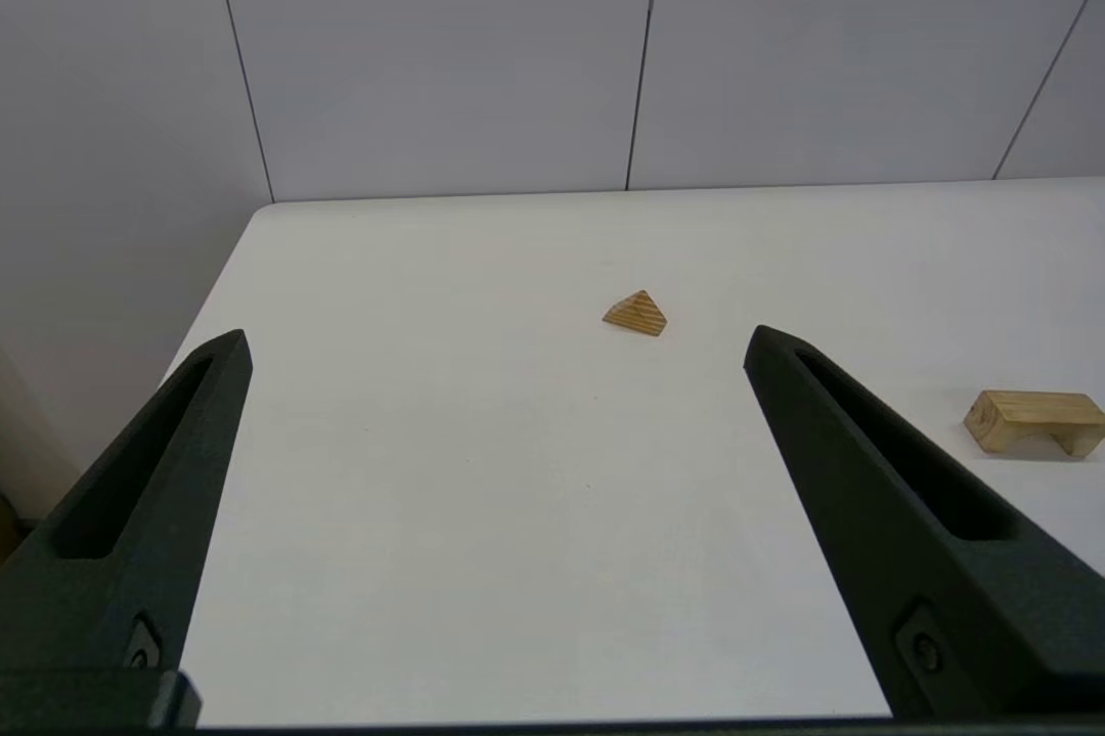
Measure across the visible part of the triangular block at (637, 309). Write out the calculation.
Physical size ≈ 4.2 cm
Endpoints: (616, 303), (666, 318)
Size in the image = √((666 − 616)² + (318 − 303)²) = 52 px
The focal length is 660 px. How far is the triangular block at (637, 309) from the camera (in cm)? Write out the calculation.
Distance = focal length × physical size ÷ size in the image = 660 × 4.2 ÷ 52 = 53.3 cm
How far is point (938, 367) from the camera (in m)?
0.489
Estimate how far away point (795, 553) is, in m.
0.372
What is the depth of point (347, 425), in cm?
46.0
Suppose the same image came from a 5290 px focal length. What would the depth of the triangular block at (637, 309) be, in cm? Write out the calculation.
Distance = focal length × physical size ÷ size in the image = 5290 × 4.2 ÷ 52 = 427.3 cm
